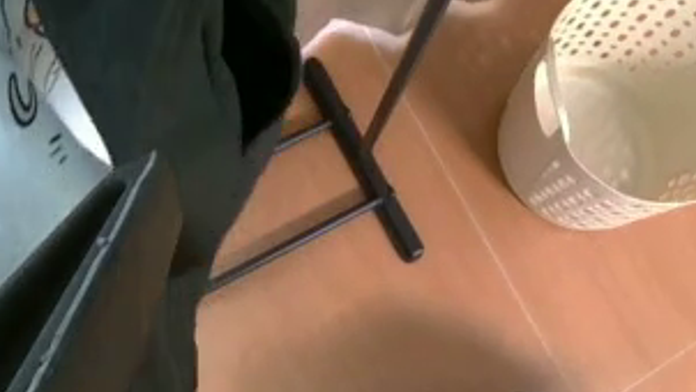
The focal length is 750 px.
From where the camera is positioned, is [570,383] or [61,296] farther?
[570,383]

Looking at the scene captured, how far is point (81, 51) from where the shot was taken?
0.25m

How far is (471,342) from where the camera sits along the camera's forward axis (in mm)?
1288

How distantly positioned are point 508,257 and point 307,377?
16.22 inches

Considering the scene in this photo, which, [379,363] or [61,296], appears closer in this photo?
[61,296]

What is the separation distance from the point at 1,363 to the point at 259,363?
3.808ft

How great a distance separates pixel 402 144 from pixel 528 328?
40.2cm

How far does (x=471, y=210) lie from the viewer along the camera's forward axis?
4.426 feet

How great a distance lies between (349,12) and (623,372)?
0.81 m

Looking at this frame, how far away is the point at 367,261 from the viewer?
51.59 inches

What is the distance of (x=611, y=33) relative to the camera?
4.203 ft

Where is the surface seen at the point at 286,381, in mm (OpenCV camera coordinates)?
(-98, 307, 1253)

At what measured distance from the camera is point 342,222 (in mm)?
1310

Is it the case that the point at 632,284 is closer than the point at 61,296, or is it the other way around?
the point at 61,296

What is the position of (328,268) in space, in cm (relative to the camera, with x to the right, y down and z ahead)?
(-3.0, 12.4, 130.3)

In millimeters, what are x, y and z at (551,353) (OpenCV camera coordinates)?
(362, 277, 1292)

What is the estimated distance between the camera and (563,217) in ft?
4.19

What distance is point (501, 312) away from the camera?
51.37 inches

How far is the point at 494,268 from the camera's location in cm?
132.5

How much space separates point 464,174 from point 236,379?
1.767ft

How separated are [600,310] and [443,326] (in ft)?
0.96
